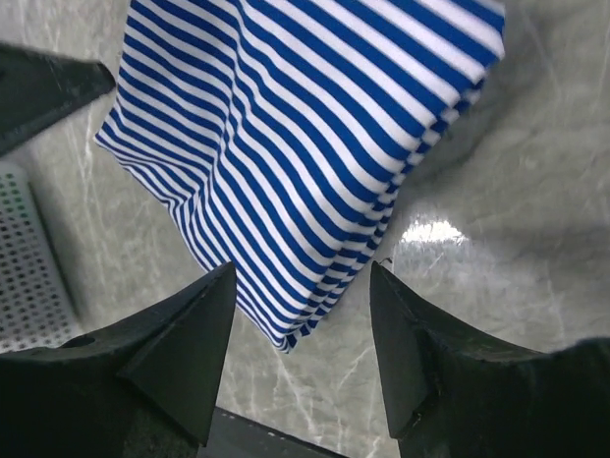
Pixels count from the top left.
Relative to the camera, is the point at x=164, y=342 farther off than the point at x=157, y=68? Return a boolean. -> False
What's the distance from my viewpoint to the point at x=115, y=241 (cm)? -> 40.1 centimetres.
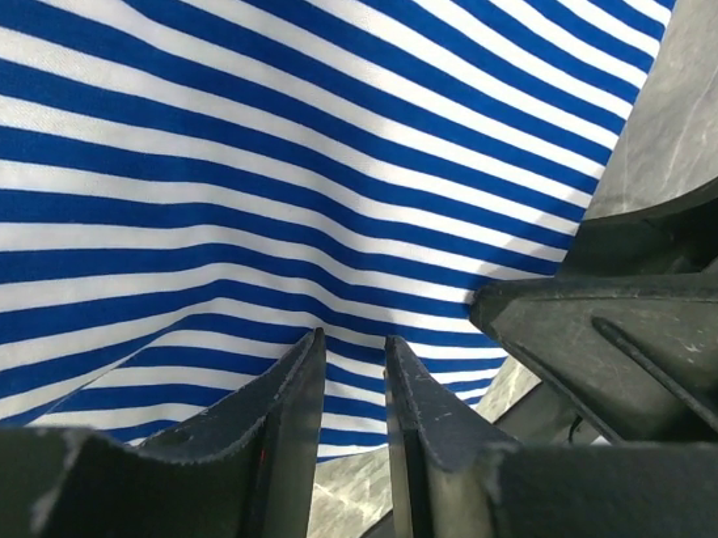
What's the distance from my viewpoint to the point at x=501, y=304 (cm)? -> 14.7 centimetres.
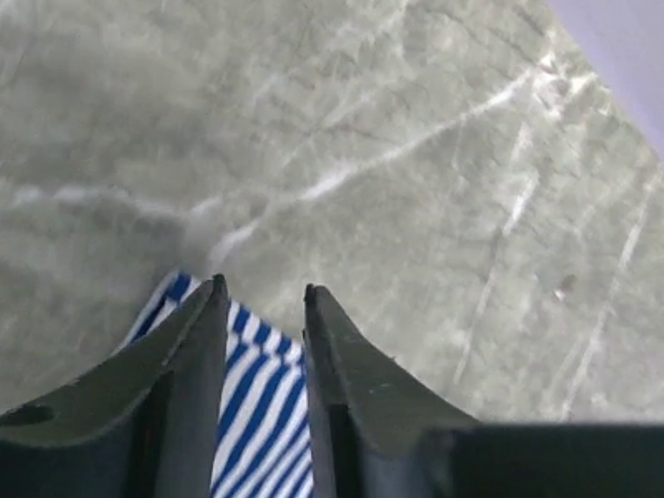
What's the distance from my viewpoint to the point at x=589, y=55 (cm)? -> 29.9 centimetres.
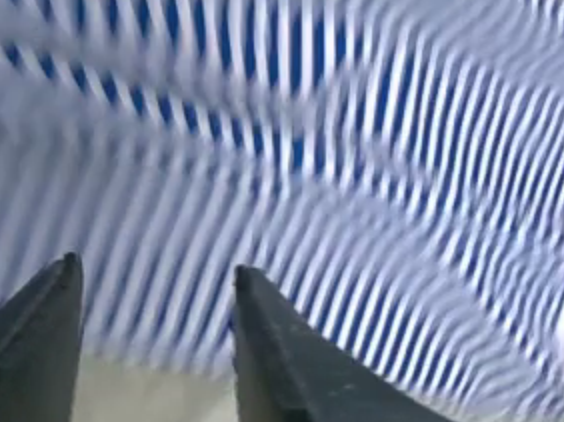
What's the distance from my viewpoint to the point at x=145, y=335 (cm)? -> 28.2 centimetres.
